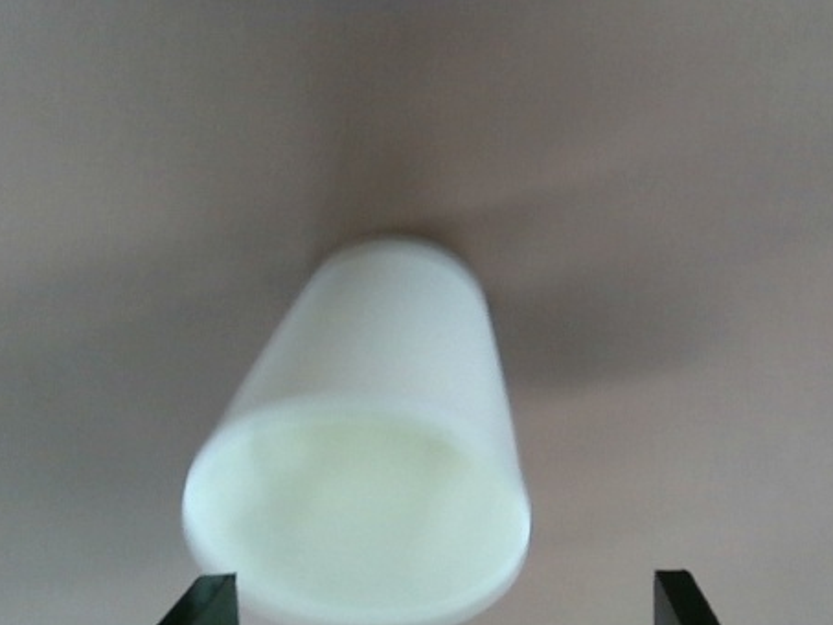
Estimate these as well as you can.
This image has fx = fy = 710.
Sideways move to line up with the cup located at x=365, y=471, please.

0.018 meters left.

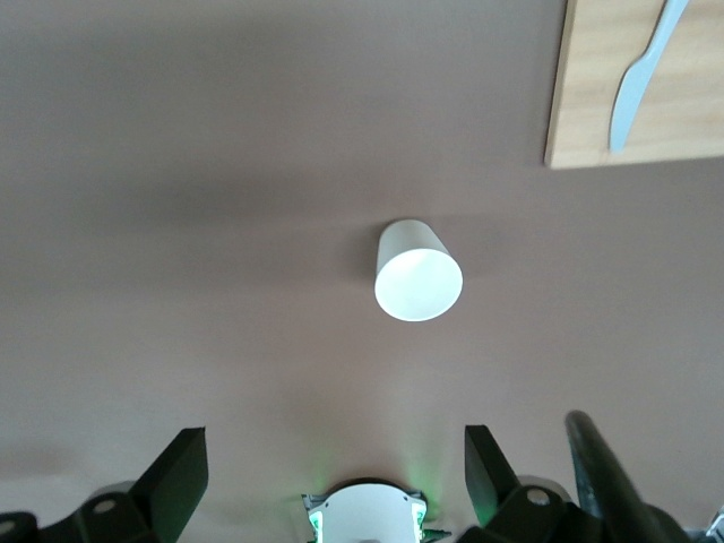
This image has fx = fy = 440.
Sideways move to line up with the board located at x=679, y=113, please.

0.290 meters right.

